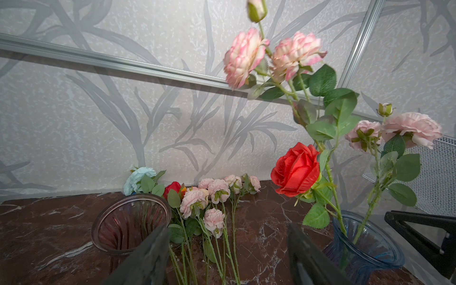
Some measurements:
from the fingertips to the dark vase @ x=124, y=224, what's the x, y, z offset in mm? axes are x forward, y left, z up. (161, 164, -72)
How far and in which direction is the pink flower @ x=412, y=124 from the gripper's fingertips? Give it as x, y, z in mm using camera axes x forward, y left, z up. (192, -333, 81)
